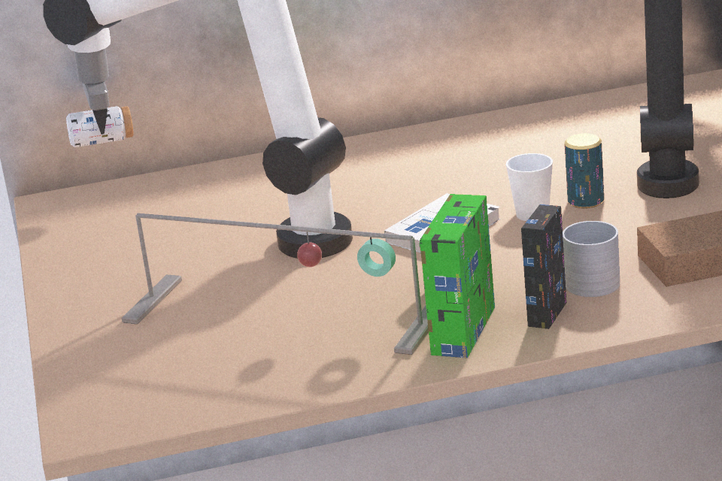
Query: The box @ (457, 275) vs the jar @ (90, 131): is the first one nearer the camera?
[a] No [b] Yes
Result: b
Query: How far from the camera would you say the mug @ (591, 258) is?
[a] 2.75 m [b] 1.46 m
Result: a
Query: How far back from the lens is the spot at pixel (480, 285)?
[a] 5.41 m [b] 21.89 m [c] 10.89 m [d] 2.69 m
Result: d
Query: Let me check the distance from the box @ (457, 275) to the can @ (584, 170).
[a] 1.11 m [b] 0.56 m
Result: b
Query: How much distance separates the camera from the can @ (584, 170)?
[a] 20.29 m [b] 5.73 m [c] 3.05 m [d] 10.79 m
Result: c
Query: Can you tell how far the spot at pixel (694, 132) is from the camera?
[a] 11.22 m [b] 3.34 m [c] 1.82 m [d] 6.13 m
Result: b
